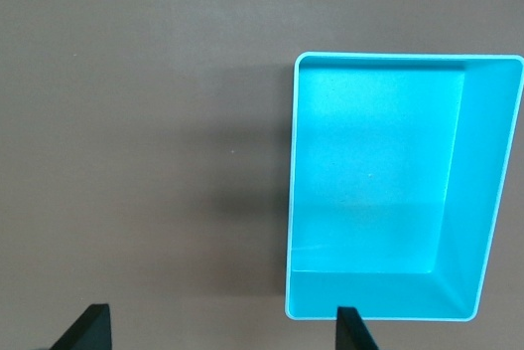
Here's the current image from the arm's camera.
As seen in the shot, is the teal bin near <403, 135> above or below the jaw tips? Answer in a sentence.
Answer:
The teal bin near <403, 135> appears above the jaw tips in the shot.
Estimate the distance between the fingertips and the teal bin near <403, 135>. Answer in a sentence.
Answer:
Distance from the claw tips to the teal bin near <403, 135> is estimated at 42.8 centimeters.
